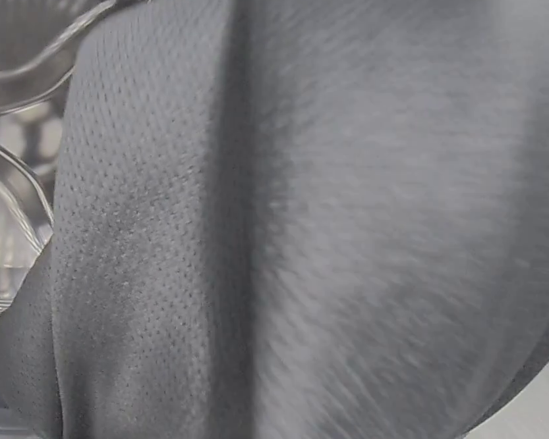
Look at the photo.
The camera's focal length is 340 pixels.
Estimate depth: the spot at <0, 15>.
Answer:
0.29 m
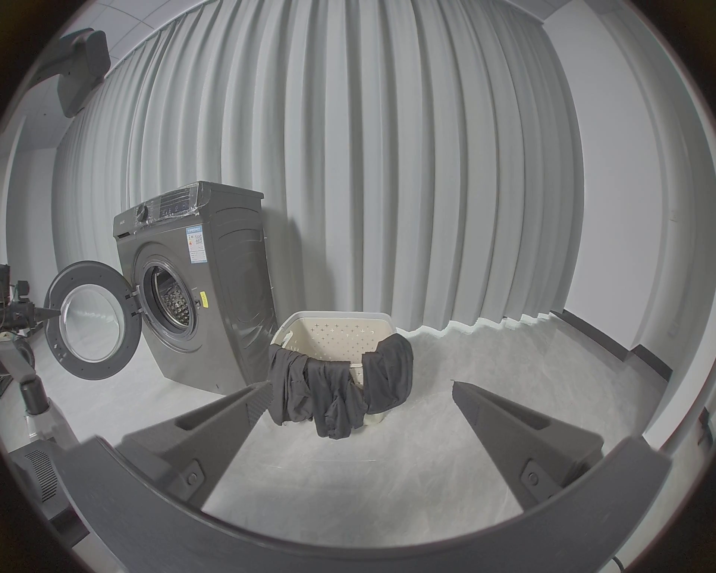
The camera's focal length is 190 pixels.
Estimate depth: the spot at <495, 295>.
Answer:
1.15 m
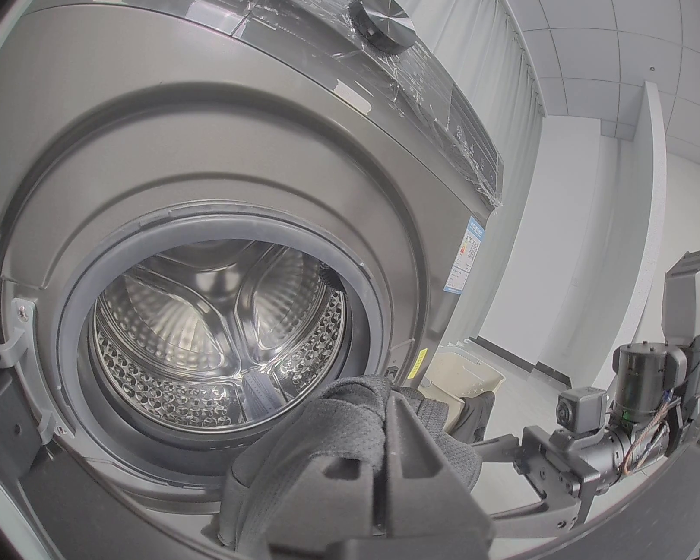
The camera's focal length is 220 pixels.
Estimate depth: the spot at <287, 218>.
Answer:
0.15 m
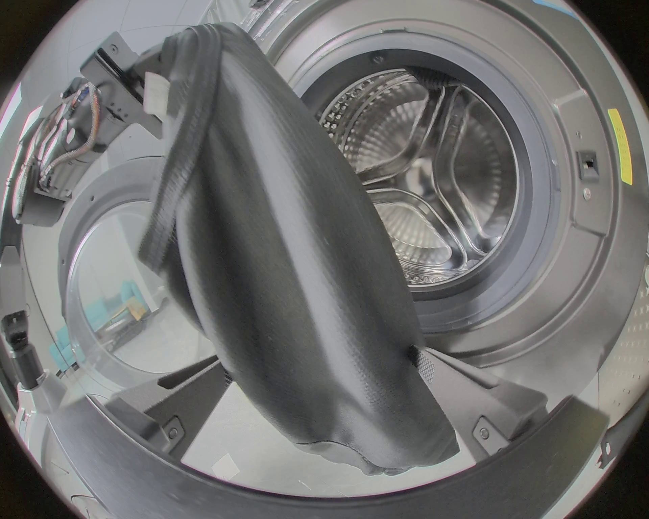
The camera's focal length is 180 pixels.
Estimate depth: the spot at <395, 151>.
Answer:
0.36 m
